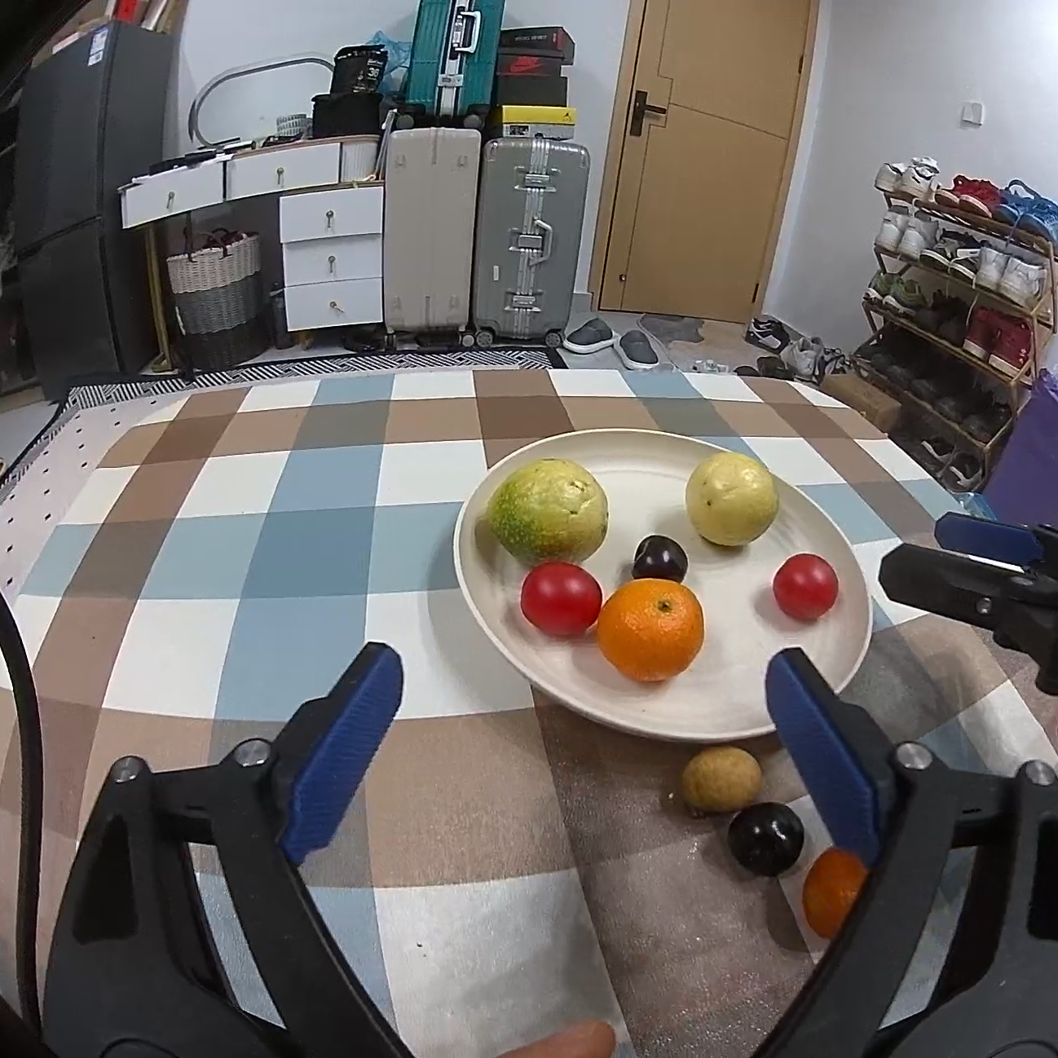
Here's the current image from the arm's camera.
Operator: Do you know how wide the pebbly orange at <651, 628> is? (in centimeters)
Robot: Around 3.9 cm
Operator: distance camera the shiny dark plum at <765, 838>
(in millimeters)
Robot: Around 125 mm
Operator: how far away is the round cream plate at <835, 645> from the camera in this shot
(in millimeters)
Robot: Around 203 mm
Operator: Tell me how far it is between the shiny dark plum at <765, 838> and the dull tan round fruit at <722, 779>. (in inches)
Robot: Around 1.0 in
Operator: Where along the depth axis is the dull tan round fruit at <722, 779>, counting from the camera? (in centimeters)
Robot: Around 14.0 cm
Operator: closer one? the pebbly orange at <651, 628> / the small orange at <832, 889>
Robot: The small orange
